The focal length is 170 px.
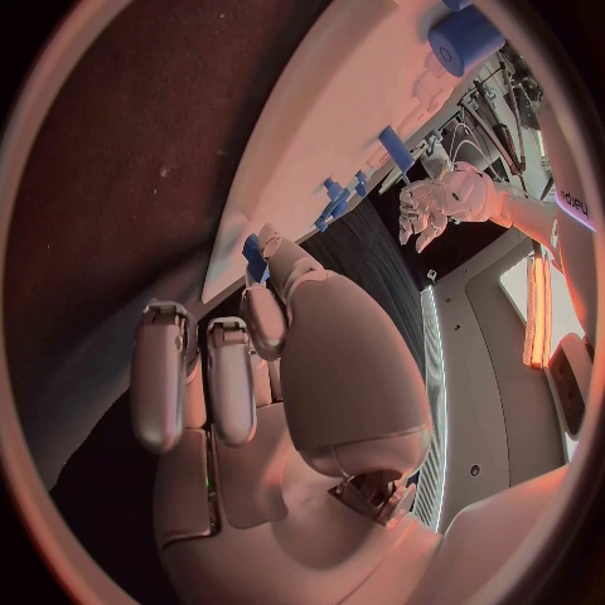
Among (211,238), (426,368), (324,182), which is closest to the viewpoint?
(211,238)

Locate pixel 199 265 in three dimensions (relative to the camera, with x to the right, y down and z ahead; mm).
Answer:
(-72, -22, 112)

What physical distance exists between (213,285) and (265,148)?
0.123 m

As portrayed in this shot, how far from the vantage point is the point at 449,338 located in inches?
60.10

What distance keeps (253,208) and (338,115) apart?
0.058 metres

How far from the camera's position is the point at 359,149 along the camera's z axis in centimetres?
11.4

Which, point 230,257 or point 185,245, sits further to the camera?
point 230,257

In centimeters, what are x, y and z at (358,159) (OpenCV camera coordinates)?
(5.8, -11.0, 13.5)

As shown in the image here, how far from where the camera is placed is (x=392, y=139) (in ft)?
0.354

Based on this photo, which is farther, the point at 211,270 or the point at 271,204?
the point at 211,270

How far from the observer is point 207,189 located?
0.219 ft

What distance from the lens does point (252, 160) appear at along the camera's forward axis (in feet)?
0.222

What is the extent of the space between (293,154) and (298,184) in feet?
0.103

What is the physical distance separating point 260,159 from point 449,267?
3.197 meters

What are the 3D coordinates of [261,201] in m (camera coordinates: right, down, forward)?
(-0.019, -0.042, 0.081)

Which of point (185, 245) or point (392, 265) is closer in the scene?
point (185, 245)

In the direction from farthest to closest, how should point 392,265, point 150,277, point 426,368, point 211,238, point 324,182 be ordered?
point 392,265
point 426,368
point 324,182
point 211,238
point 150,277

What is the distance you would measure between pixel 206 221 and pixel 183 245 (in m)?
0.017

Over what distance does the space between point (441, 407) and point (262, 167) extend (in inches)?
76.67

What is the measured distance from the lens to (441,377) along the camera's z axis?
133.8 cm

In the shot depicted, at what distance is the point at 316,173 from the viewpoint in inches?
4.03

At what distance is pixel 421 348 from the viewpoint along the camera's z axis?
168.4cm

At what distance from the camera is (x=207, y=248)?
0.105 metres
